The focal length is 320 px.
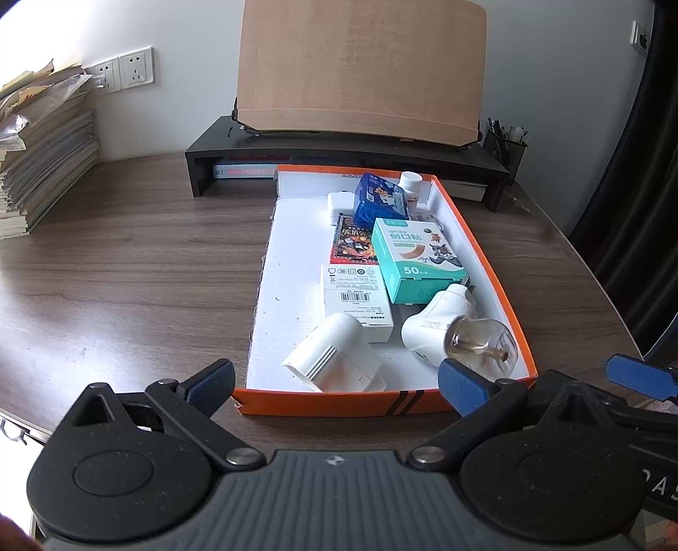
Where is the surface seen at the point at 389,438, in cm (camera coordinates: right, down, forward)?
(3.9, 11.1, 21.6)

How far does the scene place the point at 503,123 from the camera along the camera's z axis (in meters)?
0.56

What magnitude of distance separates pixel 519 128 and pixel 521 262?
0.31 m

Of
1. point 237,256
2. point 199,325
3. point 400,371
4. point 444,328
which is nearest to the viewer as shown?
point 444,328

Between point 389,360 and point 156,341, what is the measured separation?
0.21 m

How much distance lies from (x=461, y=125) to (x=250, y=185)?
0.36m

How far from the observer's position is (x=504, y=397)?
82 mm

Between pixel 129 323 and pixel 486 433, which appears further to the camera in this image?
pixel 129 323

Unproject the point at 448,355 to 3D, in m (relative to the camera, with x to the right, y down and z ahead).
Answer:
(0.076, 0.045, 0.205)

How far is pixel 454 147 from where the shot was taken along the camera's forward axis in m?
0.45

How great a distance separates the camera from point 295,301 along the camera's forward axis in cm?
30.4

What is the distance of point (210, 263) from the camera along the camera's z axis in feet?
1.10

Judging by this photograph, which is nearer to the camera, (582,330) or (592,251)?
(582,330)

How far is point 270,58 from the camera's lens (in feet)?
1.24

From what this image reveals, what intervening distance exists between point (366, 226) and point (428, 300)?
11.6cm

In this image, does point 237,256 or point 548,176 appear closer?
point 237,256

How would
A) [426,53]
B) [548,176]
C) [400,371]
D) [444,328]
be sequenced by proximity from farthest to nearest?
1. [548,176]
2. [426,53]
3. [400,371]
4. [444,328]

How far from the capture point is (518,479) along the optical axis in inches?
1.76

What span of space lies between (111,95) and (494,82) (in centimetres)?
82.1

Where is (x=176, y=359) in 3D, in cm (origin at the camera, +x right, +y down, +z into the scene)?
(-14.1, 6.1, 24.7)

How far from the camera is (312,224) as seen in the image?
396mm

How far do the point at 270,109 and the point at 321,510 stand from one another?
0.49 m

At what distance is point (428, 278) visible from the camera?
0.839 feet
